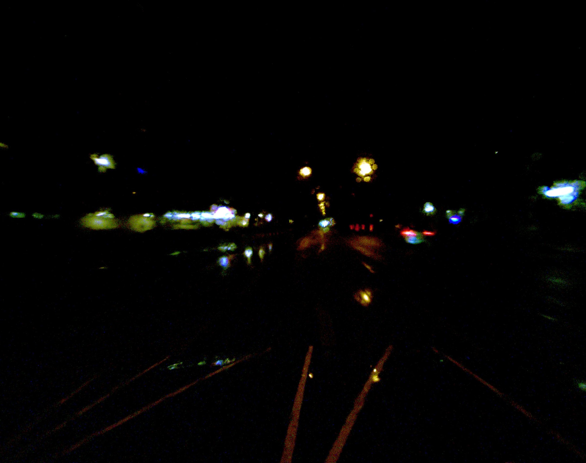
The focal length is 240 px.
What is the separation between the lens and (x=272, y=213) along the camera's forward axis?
39.8 meters

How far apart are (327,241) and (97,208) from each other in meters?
26.6

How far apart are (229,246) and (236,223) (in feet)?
65.5

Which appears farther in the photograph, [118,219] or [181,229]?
[181,229]

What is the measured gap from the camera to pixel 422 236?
538 inches

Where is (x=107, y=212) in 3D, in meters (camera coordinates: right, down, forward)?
(-20.49, -2.18, 28.16)

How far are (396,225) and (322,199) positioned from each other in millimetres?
22024

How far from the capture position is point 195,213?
1367 inches

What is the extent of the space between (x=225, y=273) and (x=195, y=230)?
25.1 meters

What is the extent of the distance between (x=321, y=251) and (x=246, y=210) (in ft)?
79.1

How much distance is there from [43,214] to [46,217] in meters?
0.40

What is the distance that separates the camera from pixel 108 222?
98.0 ft

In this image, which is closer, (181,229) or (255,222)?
(255,222)

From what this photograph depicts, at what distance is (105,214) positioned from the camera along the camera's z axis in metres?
29.9

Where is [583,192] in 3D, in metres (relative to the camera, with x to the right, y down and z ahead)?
(39.98, -5.34, 29.23)

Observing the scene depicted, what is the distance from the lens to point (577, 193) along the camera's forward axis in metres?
29.5

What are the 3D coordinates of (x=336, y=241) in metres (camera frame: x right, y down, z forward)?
(4.69, 1.05, 24.61)

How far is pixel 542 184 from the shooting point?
31.2m

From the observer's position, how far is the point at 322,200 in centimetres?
6295

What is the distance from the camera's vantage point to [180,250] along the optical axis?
17743mm
